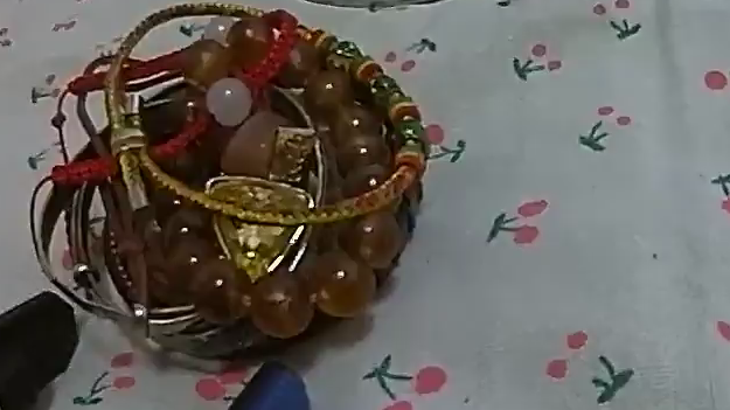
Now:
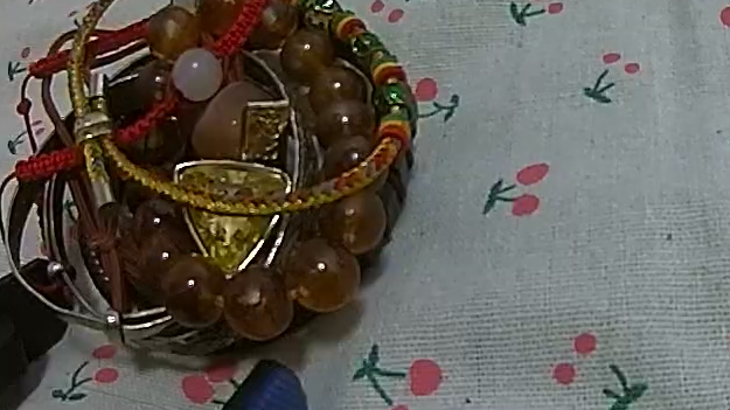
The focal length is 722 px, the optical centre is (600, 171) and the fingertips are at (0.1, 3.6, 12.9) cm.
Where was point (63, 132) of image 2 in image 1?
[98, 144]
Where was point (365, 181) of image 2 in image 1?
[383, 202]
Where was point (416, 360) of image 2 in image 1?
[423, 366]
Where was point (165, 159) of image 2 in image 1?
[194, 176]
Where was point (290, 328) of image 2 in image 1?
[309, 329]
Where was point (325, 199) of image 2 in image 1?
[347, 214]
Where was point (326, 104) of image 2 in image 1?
[346, 138]
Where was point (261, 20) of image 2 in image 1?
[287, 59]
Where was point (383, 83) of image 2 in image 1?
[399, 120]
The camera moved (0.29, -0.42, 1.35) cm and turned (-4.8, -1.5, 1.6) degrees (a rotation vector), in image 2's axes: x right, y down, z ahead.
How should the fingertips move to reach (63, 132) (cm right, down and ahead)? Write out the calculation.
Match in image 1: (98, 144)
Lens distortion: too large to triangulate
Estimated depth ~ 11.3 cm
Right of the camera ~ -10.6 cm
Down from the camera ~ -0.8 cm
From the fingertips = (right, down, depth) - fingertips = (-10.6, -0.8, 11.3) - (0.1, 3.6, 12.9) = (-10.7, -4.4, -1.6) cm
Would the fingertips close on that exact spot? no
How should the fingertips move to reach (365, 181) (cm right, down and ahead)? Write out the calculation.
Match in image 1: (383, 202)
Lens distortion: small
With the camera's turn undone = (383, 202) rotated by (4.8, 1.5, -1.6) degrees = (404, 147)
Shift in x = 404 - 365 = 39 px
Pixels from centre = 404 - 600 = -196 px
Depth = (focal length * move right - pixels from centre * move ahead) / shift = (722 * 0.29 - (-196) * 1.35) / 39 = (209.38 - (-264.6)) / 39 = 473.98 / 39 = 12.2 cm
Right of the camera = (x - centre x) * depth / focal length = (365 - 600) * 12.2 / 722 = -4.0 cm
Down from the camera = (y - centre y) * depth / focal length = (181 - 171) * 12.2 / 722 = 0.2 cm
From the fingertips = (right, down, depth) - fingertips = (-4.0, 0.2, 12.2) - (0.1, 3.6, 12.9) = (-4.1, -3.4, -0.7) cm
Would the fingertips close on that exact spot? no
